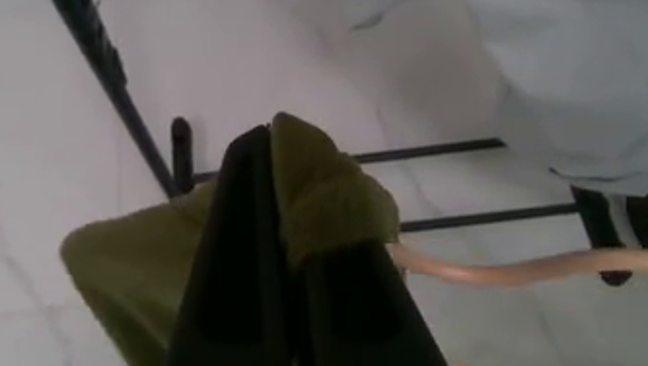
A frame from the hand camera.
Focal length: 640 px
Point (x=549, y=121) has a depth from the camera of 30.1in.
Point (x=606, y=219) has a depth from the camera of 46.9in.
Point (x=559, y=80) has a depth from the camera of 27.8in.
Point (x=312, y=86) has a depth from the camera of 51.7in.
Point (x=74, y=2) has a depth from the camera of 23.5in.
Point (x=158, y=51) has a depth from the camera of 52.5in.
